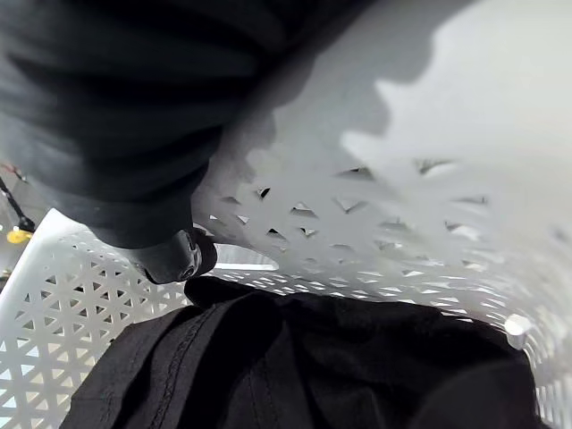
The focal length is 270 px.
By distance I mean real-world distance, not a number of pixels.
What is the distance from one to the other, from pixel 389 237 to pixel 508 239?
0.03 meters

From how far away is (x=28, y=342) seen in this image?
0.17 meters

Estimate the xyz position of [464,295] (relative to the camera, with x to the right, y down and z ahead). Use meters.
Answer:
(0.068, 0.026, 0.098)

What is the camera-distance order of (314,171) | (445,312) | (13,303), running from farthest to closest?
1. (13,303)
2. (445,312)
3. (314,171)

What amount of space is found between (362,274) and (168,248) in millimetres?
71

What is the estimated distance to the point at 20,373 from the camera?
0.16 meters

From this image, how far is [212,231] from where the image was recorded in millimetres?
101

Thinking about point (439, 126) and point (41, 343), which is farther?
point (41, 343)

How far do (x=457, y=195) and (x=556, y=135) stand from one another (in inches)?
0.71

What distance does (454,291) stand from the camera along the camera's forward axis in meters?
0.10

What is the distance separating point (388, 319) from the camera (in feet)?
0.42

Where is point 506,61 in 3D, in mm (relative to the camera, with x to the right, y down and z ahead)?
(30, -21, 35)

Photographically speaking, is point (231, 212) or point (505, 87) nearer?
point (505, 87)

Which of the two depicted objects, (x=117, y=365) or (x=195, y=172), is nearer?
(x=195, y=172)

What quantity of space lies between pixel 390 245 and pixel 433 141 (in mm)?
40

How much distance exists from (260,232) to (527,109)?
2.83 inches

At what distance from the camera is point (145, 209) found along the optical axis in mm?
63

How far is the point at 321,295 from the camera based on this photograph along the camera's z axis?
143mm

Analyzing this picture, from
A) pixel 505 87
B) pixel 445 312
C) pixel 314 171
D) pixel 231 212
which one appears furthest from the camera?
pixel 445 312

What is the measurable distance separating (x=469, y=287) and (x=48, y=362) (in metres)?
0.23

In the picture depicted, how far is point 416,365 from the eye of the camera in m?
0.11

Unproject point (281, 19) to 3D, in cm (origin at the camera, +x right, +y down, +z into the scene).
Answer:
(0.1, -3.1, 4.0)

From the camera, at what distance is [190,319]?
0.340ft
